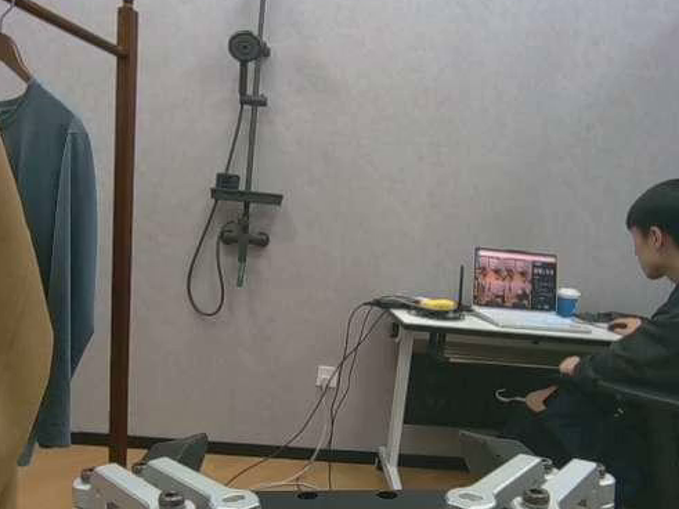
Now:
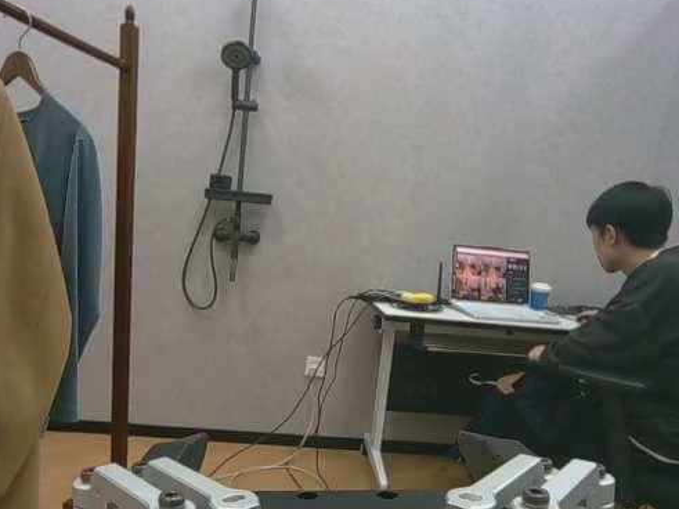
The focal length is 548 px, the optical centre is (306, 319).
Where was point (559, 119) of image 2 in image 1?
[588, 114]
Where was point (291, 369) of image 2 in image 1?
[302, 380]
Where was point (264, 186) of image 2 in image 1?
[274, 185]
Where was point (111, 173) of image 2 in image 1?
[112, 172]
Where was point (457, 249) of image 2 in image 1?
[479, 253]
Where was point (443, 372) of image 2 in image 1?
[464, 383]
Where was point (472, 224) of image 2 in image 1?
[494, 226]
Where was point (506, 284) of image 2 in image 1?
[532, 289]
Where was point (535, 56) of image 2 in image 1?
[563, 46]
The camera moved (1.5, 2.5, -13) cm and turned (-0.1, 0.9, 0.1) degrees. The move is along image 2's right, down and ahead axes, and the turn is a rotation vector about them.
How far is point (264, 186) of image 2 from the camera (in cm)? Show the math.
Match in image 1: (274, 185)
Lens distortion: small
Without the rotation = (274, 185) rotated by (0.1, -0.9, -0.1) degrees = (265, 184)
Parallax in y = 184 - 186 = -2 px, too small to triangulate
Estimated depth ~ 229.7 cm
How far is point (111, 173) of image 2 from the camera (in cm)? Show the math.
Match in image 1: (112, 172)
Lens distortion: small
Without the rotation = (112, 172) rotated by (0.1, -0.9, -0.1) degrees = (102, 170)
Parallax in x = 102 - 111 = -9 px, too small to triangulate
Estimated depth ~ 221.5 cm
